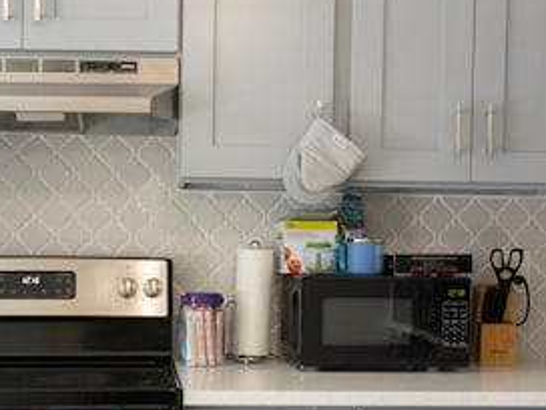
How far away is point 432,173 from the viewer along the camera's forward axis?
7.50ft

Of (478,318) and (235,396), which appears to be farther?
(478,318)

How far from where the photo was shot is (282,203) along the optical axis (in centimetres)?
253

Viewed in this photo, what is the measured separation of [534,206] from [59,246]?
1.40 metres

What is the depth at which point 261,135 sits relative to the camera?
2.22 meters

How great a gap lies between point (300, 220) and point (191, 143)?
42 centimetres

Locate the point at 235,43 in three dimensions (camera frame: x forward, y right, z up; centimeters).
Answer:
(222, -10, 41)

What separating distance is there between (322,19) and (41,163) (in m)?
0.87

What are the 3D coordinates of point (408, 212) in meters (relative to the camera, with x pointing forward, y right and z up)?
(2.57, 0.39, -0.02)

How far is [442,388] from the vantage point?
1989 mm

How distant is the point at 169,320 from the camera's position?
2.34 meters

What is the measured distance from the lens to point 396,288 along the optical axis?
2238mm

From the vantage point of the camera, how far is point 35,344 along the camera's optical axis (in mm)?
2260

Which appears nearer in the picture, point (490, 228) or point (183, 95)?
point (183, 95)

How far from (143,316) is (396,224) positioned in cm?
79

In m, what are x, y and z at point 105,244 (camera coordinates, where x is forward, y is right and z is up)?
(2.44, -0.48, -0.11)

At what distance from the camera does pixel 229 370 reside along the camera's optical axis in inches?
86.2

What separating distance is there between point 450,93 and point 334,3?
38 centimetres

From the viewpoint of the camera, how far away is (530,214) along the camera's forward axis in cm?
263

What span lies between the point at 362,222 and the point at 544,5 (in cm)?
72
